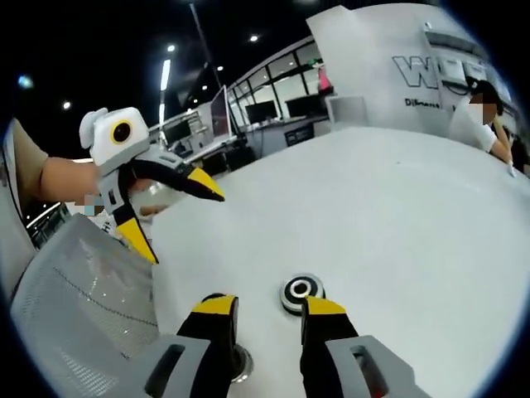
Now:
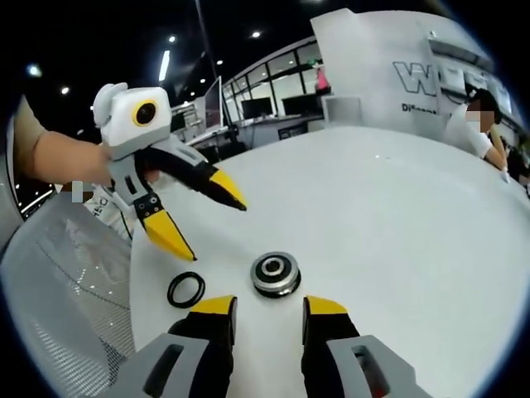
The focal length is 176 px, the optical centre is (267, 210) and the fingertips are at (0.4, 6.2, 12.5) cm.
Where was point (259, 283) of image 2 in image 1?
[287, 303]
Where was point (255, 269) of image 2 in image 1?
[284, 289]
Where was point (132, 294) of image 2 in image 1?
[157, 311]
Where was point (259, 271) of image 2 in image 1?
[288, 292]
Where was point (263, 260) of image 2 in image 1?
[292, 282]
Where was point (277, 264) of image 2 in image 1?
[303, 285]
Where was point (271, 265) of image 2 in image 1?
[298, 288]
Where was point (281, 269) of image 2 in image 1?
[307, 290]
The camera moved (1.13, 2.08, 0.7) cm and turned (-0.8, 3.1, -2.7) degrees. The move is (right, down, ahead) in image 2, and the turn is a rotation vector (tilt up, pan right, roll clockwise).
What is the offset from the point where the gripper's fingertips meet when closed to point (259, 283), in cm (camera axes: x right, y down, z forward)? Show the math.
Match in image 1: (287, 303)
Lens distortion: too large to triangulate
Depth ≈ 13.6 cm
Right of the camera ≈ -0.6 cm
Down from the camera ≈ 6.0 cm
Offset = (right, down, depth) - fingertips = (-0.6, 6.0, 13.6) - (0.4, 6.2, 12.5) = (-1.0, -0.2, 1.1) cm
Between the fingers? maybe
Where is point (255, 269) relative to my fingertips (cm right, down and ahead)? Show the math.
Match in image 1: (284, 289)
Lens distortion: too large to triangulate
Depth ≈ 14.8 cm
Right of the camera = (x - centre x) × depth / focal length = (255 - 267) × 14.8 / 176 = -1.0 cm
Down from the camera = (y - centre y) × depth / focal length = (269 - 210) × 14.8 / 176 = 5.0 cm
Offset = (right, down, depth) - fingertips = (-1.0, 5.0, 14.8) - (0.4, 6.2, 12.5) = (-1.4, -1.2, 2.3) cm
Between the fingers? no
